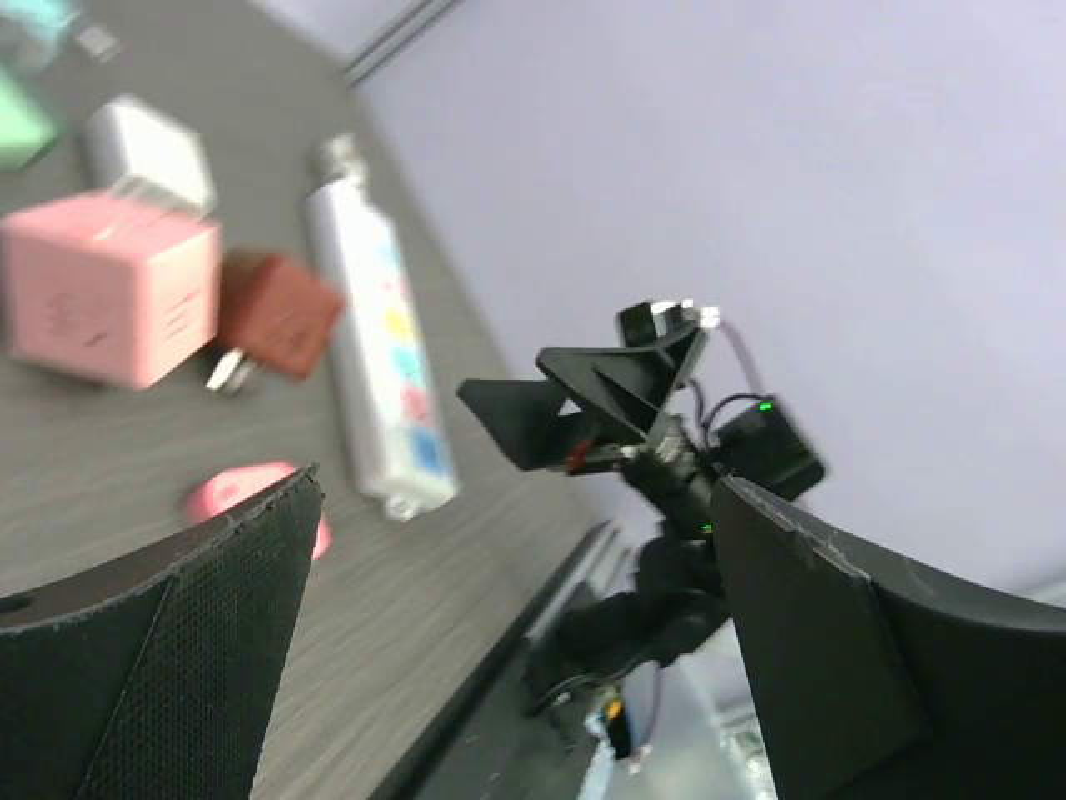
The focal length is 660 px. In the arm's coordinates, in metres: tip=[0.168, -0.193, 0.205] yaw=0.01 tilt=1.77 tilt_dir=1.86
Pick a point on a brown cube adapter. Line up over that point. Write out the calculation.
Brown cube adapter: at (278, 312)
Spot straight below the gripper: (27, 766)
Gap right in the picture ≈ -0.039 m, ignoring height (the point only appears right of the landing spot because of the viewpoint)
Gap up in the picture ≈ 0.210 m
Picture right, in the arm's axes = (cos(yaw), sin(yaw)) = (cos(0.01), sin(0.01)) = (1.000, 0.010)
Picture up, in the arm's axes = (-sin(yaw), cos(yaw)) = (-0.010, 1.000)
Move = gap right × picture right + gap up × picture up = -0.039 × (1.000, 0.010) + 0.210 × (-0.010, 1.000) = (-0.041, 0.210) m
New position = tip + move = (0.168, -0.193) + (-0.041, 0.210) = (0.127, 0.017) m
Length of the move = √((-0.041)² + 0.210²) = 0.214 m
Lined up before the move (within 0.02 m)? 0.214 ≥ 0.02, so no
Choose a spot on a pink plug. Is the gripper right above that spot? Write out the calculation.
Pink plug: at (230, 487)
Spot straight below the gripper: (27, 766)
Gap right in the picture ≈ 0.002 m
Gap up in the picture ≈ 0.130 m
Picture right, in the arm's axes = (cos(yaw), sin(yaw)) = (cos(0.01), sin(0.01)) = (1.000, 0.010)
Picture up, in the arm's axes = (-sin(yaw), cos(yaw)) = (-0.010, 1.000)
Move = gap right × picture right + gap up × picture up = 0.002 × (1.000, 0.010) + 0.130 × (-0.010, 1.000) = (0.001, 0.130) m
New position = tip + move = (0.168, -0.193) + (0.001, 0.130) = (0.169, -0.063) m
Length of the move = √(0.001² + 0.130²) = 0.130 m
Lined up (within 0.02 m)? 0.130 ≥ 0.02, so no
